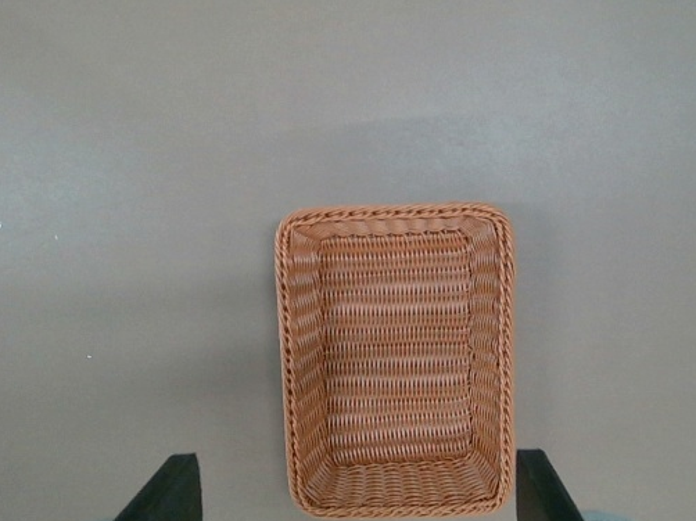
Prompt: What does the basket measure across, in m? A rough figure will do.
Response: 0.24 metres

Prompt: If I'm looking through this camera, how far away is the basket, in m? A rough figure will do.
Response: 0.61 metres

